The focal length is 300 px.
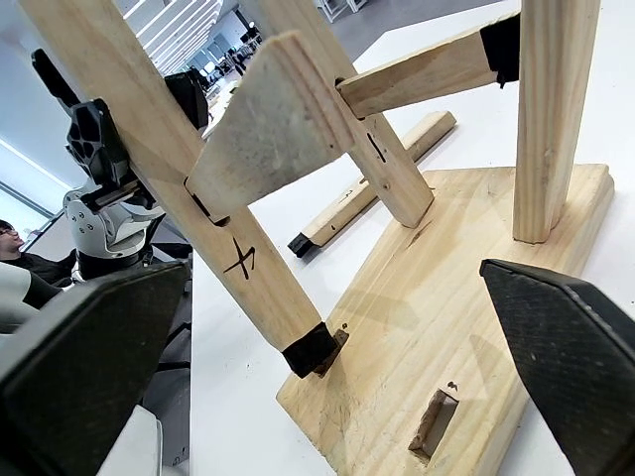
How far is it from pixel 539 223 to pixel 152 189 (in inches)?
8.23

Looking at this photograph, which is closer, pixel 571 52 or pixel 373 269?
pixel 571 52

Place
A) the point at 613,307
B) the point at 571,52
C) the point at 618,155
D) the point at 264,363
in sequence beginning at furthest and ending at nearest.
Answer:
the point at 264,363
the point at 618,155
the point at 571,52
the point at 613,307

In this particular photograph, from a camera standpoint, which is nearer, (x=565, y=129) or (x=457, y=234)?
(x=565, y=129)

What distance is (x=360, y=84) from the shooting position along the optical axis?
0.621ft

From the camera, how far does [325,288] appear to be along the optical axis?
31.5cm

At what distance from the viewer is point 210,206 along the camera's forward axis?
16.8cm

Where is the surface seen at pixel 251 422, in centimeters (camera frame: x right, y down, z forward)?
(-6.8, 15.1, 26.6)

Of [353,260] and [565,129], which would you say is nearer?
[565,129]

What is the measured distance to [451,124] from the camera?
1.110ft

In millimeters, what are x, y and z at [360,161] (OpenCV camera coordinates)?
(23, -67, 221)

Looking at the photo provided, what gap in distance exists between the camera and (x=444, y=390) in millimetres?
157

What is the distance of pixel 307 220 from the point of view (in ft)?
1.389

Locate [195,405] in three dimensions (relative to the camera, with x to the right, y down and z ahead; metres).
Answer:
(-0.144, 0.165, 0.326)

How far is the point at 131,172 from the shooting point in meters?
0.174

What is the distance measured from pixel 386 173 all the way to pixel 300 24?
0.111m

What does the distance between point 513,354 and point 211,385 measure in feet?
1.069

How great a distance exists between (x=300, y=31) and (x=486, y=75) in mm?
122

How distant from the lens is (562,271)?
6.20 inches

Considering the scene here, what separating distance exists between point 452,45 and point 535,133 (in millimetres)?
56

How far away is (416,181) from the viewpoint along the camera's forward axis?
0.788 feet

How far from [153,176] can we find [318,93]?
0.378 ft

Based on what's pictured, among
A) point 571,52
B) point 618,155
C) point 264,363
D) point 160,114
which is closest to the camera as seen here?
point 571,52
